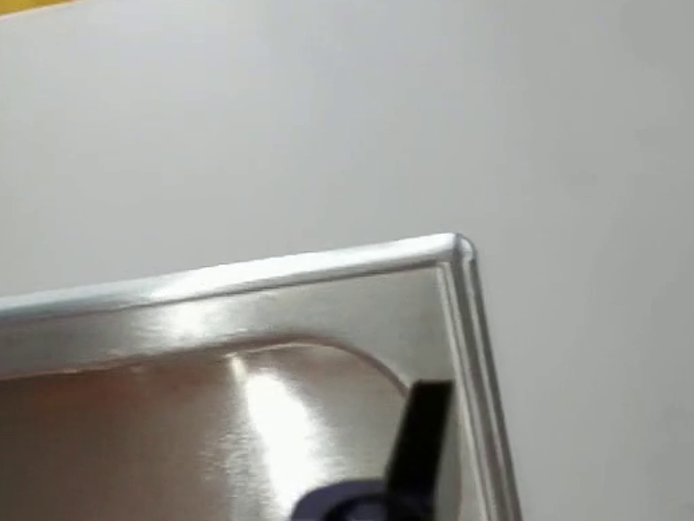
The distance between the camera and the spot at (643, 449) comes out to 36.6 cm.
The spot at (419, 100) lies at a distance from the spot at (104, 471) of about 30.9 cm.
Between the spot at (146, 67) and the spot at (74, 394), the one closer to the camera is the spot at (146, 67).
Comparing how far the spot at (104, 471) and the spot at (230, 4) are from the camera, the farther is the spot at (104, 471).
Measured from the camera, the farther of the spot at (419, 100) and the spot at (31, 219) is the spot at (31, 219).
A straight line from the spot at (146, 67) to the spot at (31, 219) would be 8.6 cm long.
